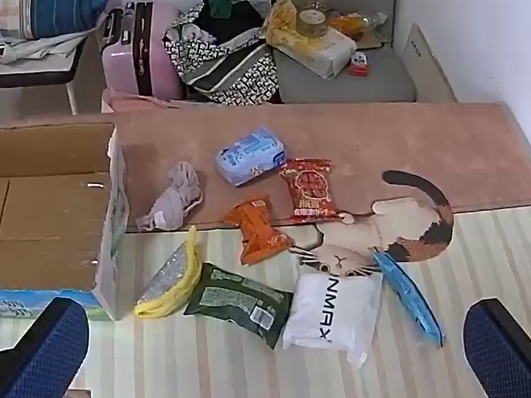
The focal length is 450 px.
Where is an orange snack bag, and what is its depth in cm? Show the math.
Pixel: (259, 230)
Edge pixels: (245, 201), (269, 258)
Span in pixels = √((269 - 245)² + (258 - 201)²) = 62 px
True span ≈ 8.9 cm
Depth = focal length · true span / span in pixels = 450 · 8.9 / 62 = 64.6 cm
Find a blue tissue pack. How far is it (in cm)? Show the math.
Pixel: (250, 155)
Edge pixels: (220, 173), (282, 142)
Span in pixels = √((282 - 220)² + (173 - 142)²) = 69 px
True span ≈ 10.8 cm
Depth = focal length · true span / span in pixels = 450 · 10.8 / 69 = 70.4 cm
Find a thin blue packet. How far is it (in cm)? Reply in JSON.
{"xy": [409, 298], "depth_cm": 60.3}
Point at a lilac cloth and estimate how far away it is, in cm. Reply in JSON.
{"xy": [173, 199], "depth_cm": 64.7}
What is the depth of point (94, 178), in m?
0.70
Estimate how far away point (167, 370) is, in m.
0.54
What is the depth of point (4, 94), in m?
1.81
